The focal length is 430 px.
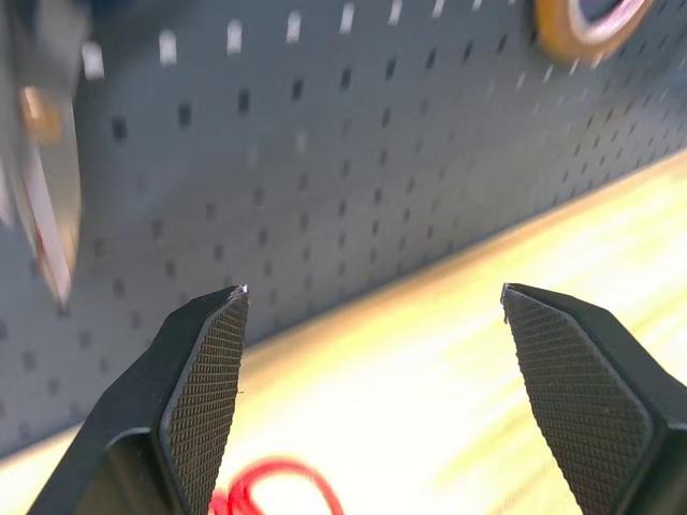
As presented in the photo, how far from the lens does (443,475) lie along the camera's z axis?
0.214 meters

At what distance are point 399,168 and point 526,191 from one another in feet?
0.450

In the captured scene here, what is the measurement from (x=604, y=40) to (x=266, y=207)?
19.7 cm

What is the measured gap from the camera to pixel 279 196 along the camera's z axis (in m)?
0.194

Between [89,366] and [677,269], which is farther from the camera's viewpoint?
[677,269]

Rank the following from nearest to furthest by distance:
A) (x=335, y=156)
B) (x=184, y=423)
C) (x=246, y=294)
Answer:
1. (x=184, y=423)
2. (x=246, y=294)
3. (x=335, y=156)

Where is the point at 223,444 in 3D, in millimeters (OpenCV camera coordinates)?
(-23, 36, 82)

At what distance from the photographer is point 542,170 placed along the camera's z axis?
0.999 ft

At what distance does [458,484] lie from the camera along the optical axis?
0.694 ft

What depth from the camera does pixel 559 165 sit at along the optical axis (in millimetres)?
313

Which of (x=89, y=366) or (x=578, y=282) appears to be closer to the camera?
(x=89, y=366)

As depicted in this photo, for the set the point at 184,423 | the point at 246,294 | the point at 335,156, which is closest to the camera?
the point at 184,423

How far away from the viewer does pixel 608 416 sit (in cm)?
6.7

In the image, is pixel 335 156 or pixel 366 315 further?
pixel 366 315

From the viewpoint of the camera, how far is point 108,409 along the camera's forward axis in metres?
0.061

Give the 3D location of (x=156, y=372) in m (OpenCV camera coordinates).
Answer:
(-0.029, 0.018, 0.066)

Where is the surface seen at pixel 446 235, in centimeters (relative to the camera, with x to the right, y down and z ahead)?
(7.1, -1.7, 29.4)

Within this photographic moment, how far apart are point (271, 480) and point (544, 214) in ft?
0.922

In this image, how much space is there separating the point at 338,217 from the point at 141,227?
0.097 metres

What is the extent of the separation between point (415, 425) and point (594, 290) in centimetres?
15.8

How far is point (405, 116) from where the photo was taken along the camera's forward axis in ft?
0.660

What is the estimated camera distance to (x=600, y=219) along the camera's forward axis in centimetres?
33.6

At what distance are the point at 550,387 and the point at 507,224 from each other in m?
0.263
